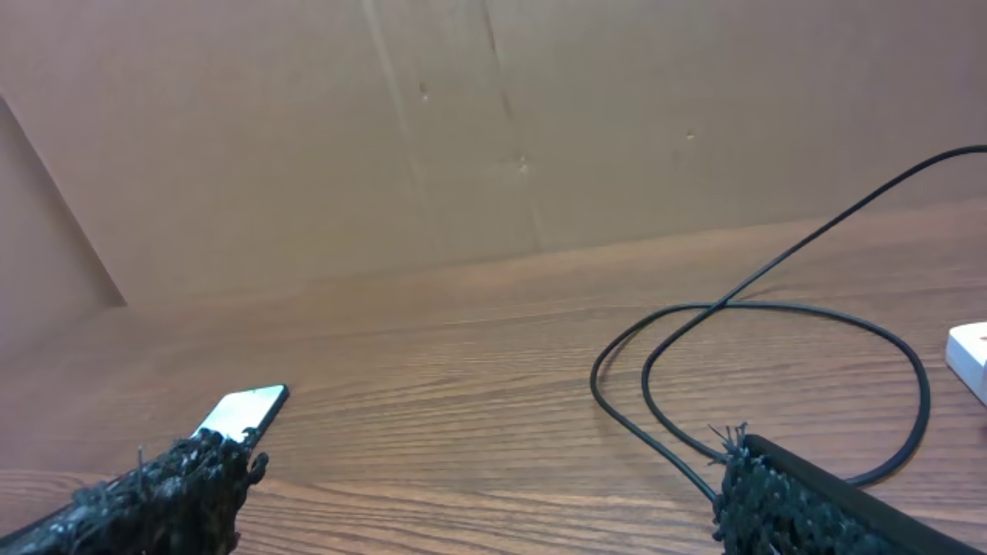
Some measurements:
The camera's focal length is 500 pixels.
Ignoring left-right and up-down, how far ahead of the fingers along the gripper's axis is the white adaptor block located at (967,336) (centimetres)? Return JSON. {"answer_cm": 18}
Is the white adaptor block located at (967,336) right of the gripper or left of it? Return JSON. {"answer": "right"}
